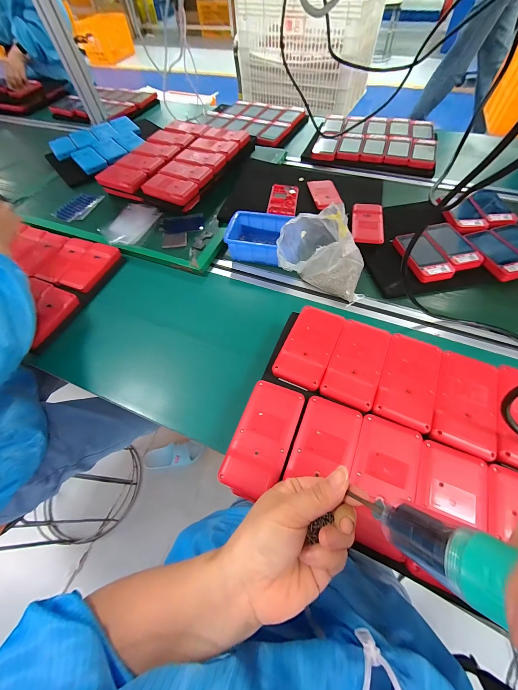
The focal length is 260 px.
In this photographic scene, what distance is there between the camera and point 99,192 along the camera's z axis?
0.687 meters

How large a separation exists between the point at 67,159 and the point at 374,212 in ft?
2.857

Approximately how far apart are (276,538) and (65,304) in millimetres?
518

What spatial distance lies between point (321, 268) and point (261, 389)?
0.261 m

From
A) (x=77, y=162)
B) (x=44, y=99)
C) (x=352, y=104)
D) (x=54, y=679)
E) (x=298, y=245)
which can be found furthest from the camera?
(x=352, y=104)

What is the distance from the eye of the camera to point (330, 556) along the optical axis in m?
0.189

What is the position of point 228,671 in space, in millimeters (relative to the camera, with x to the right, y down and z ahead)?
(-20, 216, 171)

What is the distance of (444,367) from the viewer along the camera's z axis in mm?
317

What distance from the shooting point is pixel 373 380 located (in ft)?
1.023

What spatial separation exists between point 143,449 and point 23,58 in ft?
5.612

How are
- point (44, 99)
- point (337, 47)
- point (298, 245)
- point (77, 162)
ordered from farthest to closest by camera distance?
point (337, 47)
point (44, 99)
point (77, 162)
point (298, 245)

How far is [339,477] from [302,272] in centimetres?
39.1

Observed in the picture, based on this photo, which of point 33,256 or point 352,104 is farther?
point 352,104

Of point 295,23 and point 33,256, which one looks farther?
point 295,23

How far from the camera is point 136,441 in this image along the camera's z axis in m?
1.082

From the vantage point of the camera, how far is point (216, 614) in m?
0.180

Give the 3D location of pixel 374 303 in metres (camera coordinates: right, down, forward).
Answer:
(0.211, -0.076, 0.472)

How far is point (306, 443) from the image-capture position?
0.915 feet

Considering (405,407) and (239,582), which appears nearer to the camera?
(239,582)

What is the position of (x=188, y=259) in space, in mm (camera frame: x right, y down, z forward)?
(-143, -175, 526)

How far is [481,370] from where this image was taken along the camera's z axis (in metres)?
0.314

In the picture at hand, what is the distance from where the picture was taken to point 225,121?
0.863 metres

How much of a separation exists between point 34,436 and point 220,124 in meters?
1.021
